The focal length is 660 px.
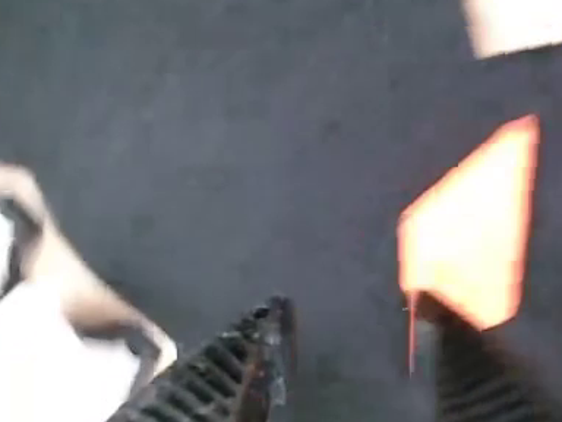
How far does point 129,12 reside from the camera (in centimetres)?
14.9

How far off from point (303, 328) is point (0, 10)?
10.7 centimetres

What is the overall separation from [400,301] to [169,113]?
0.244 feet

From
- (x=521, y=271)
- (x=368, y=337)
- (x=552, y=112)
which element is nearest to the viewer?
(x=552, y=112)

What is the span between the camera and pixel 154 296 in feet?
0.619

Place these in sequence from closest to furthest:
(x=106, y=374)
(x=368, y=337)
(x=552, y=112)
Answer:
(x=552, y=112) → (x=368, y=337) → (x=106, y=374)

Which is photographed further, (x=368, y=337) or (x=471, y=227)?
(x=368, y=337)

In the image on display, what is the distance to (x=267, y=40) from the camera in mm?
144

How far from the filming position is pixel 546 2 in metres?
0.127

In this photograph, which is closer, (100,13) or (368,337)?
(100,13)

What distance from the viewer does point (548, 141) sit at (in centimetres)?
14.0

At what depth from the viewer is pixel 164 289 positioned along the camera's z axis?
7.35 inches

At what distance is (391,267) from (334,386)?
46mm

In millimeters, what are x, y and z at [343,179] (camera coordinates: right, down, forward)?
(15, -7, 157)

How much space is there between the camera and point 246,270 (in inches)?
6.96

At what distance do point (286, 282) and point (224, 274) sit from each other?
0.055ft

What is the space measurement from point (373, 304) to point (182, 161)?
6.1 cm

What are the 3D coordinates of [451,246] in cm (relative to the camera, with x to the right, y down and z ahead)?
(4.1, 0.9, 15.9)

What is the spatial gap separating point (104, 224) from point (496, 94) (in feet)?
0.344

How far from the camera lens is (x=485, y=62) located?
0.445ft

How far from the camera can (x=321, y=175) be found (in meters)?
0.158

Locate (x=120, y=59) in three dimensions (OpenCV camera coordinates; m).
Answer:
(-0.036, -0.034, 0.155)

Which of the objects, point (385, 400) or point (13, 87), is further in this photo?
point (385, 400)
